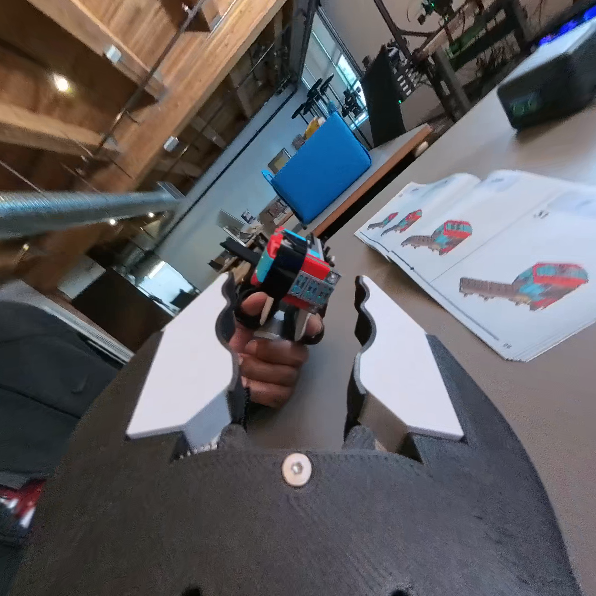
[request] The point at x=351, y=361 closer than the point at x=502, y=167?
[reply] yes
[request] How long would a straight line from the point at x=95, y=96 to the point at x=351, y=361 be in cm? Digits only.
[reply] 485.8
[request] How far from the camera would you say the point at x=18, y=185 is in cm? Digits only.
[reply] 329.7
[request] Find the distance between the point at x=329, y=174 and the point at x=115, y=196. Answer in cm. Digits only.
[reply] 410.7
